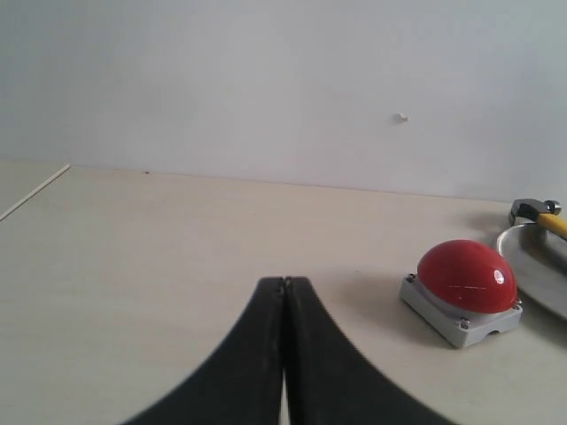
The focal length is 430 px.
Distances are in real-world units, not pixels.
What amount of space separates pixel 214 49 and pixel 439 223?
0.40 meters

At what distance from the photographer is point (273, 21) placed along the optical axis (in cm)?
58.8

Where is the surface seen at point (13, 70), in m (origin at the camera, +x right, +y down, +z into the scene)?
(-0.390, -0.178, 0.640)

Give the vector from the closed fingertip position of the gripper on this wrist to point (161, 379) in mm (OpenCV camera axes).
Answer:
(-98, 118, 233)

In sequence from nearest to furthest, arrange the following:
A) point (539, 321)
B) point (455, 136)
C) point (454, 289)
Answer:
point (454, 289), point (539, 321), point (455, 136)

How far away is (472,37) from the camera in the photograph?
585 mm

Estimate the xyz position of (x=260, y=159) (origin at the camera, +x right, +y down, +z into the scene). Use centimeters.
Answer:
(-3.5, -5.3, 69.1)

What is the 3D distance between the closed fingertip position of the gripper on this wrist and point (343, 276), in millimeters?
384

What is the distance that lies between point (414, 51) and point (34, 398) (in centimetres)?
57.1

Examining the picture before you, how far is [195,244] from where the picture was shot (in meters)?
0.53

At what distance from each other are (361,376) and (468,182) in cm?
68.2

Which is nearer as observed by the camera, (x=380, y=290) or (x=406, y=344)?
(x=406, y=344)

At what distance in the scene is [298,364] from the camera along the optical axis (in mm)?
79

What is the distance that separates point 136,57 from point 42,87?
6.11 inches

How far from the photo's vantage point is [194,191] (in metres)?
0.66

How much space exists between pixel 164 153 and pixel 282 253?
285 mm

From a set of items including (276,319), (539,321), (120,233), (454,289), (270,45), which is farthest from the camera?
(270,45)

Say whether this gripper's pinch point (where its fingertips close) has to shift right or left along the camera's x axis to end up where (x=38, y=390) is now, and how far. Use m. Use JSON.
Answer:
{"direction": "left", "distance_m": 0.187}

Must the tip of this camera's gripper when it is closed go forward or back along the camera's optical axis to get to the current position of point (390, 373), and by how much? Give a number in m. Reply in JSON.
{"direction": "forward", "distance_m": 0.254}

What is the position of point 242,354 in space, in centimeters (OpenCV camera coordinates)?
(-0.7, 2.9, 7.8)

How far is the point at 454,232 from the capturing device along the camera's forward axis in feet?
1.99

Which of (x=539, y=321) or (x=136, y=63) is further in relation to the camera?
(x=136, y=63)

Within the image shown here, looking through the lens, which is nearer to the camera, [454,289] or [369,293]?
[454,289]

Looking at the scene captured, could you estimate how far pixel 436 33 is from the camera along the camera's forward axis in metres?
0.58

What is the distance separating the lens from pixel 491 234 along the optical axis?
1.997 feet

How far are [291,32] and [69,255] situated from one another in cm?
39.4

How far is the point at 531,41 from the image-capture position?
584mm
